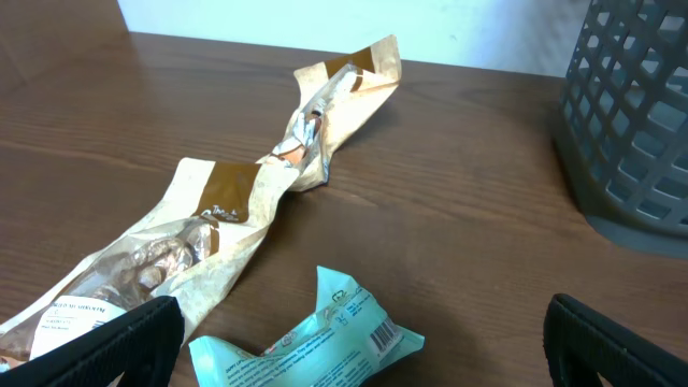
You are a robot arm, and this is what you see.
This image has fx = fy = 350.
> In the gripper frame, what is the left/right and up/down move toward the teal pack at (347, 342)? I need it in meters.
It's 0.002 m right and 0.083 m down.
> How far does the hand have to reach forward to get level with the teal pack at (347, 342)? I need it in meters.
Something like 0.064 m.
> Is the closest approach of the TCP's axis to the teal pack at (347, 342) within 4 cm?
Nope.
